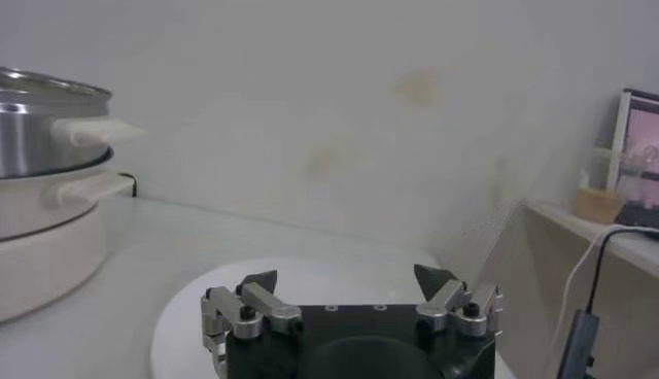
<question>From the camera's viewpoint, is the steamer @ (41, 104) closer in than the point at (388, 80)?
1. Yes
2. No</question>
<answer>1</answer>
<question>At what distance from the camera does the point at (447, 185) appear?
1. 18cm
2. 70cm
3. 9cm
4. 36cm</question>
<answer>2</answer>
<question>Checking: how far is the steamer @ (41, 104) from the point at (388, 80)?
1. 52cm
2. 97cm
3. 28cm</question>
<answer>1</answer>
<question>How far is the point at (353, 222) from me, looking through this camera?
1. 34cm
2. 72cm</question>
<answer>2</answer>
<question>the point at (58, 184) or the point at (436, 178) nearer to camera
1. the point at (436, 178)
2. the point at (58, 184)</question>
<answer>2</answer>
